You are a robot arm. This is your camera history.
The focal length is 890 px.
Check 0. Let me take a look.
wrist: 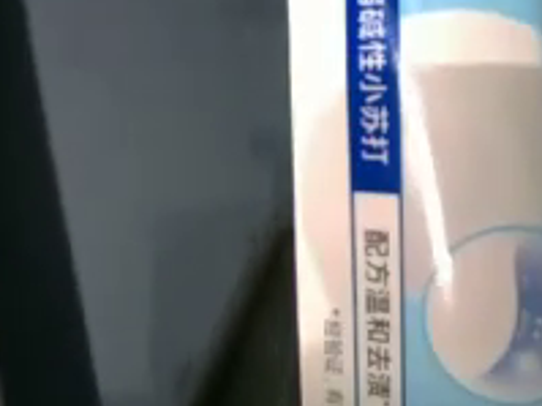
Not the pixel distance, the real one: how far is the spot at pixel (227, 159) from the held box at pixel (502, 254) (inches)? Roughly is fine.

4 inches

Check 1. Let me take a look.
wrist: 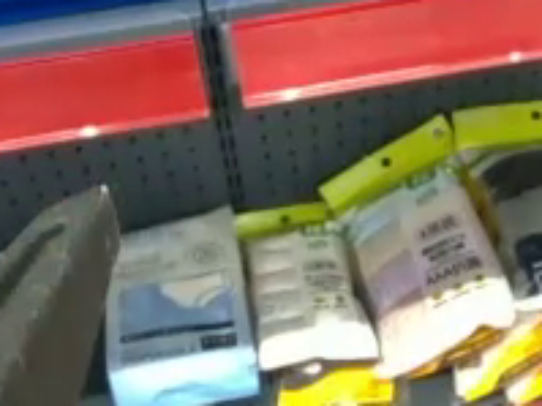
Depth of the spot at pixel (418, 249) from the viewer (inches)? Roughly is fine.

30 inches

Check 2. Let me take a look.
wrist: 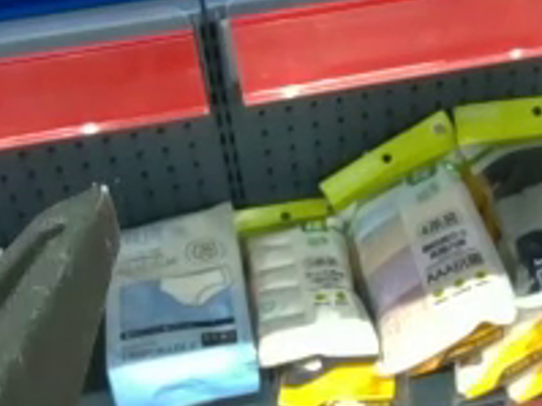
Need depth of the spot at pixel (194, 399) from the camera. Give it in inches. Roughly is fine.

29 inches

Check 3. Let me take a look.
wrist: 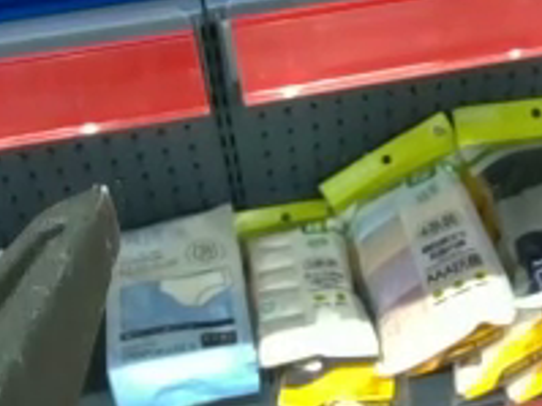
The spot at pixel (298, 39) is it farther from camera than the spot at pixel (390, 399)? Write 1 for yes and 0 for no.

0

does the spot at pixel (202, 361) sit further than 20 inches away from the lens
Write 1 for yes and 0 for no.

1

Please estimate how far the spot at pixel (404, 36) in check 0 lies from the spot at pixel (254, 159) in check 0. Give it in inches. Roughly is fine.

4 inches

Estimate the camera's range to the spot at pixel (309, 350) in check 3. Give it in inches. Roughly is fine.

29 inches

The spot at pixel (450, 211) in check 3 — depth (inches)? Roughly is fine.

30 inches

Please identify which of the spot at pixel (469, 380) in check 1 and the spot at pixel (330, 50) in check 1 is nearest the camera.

The spot at pixel (330, 50) in check 1

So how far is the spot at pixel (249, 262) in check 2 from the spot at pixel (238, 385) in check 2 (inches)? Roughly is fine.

5 inches

